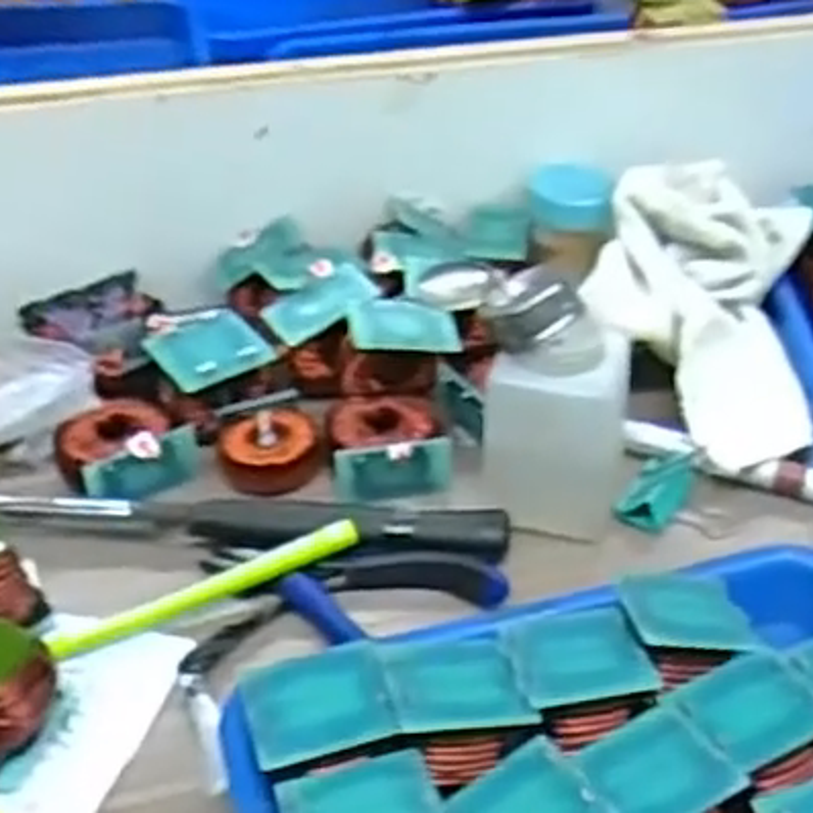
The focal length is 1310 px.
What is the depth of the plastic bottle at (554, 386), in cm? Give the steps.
Opposite edges: (554, 270), (556, 536)
Actual size ≈ 11.3 cm
Apparent size = √((556 − 554)² + (536 − 270)²) = 266 px
Distance = focal length × actual size ÷ apparent size = 1310 × 11.3 ÷ 266 = 55.7 cm
